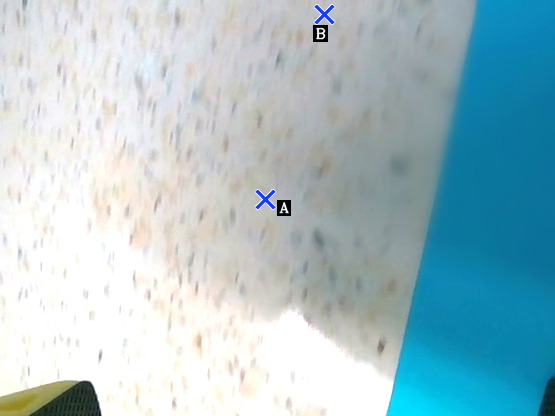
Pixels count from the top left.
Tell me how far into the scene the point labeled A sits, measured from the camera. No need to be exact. 5 inches
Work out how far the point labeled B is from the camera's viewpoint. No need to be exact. 4 inches
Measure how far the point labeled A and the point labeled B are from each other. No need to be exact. 2 inches
